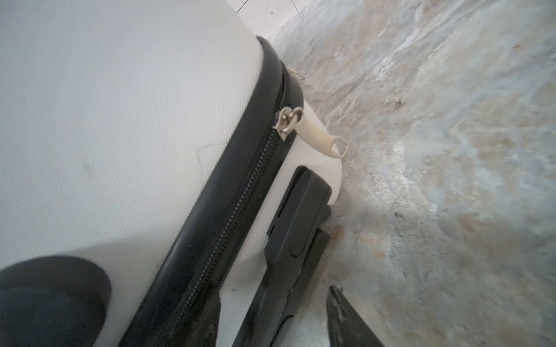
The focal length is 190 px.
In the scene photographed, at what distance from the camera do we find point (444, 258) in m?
0.11

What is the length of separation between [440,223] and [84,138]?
0.18 meters

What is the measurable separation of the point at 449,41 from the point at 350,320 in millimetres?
212

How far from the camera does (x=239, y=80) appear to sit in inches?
3.44

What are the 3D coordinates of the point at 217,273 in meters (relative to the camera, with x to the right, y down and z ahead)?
(-0.023, 0.037, 0.089)

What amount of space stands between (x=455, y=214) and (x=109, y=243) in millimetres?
175

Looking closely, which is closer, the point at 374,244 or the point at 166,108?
the point at 166,108

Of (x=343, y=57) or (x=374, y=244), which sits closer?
(x=374, y=244)

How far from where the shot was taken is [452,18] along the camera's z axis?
16.2 centimetres

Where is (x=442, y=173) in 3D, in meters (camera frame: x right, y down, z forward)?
(0.115, -0.008, 0.128)

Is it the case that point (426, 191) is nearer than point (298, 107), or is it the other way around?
point (298, 107)

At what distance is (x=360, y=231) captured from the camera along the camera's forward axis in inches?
5.93

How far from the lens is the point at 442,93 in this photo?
0.15 metres

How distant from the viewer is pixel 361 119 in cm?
18.9

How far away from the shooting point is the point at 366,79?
0.664 feet

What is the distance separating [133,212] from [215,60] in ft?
0.21

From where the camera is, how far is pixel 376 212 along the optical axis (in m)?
0.15

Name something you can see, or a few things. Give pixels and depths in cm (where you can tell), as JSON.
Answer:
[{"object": "metal puller", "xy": [289, 118], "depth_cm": 9.4}, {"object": "black handle", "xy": [294, 225]}, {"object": "black zipper band", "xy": [240, 195]}]
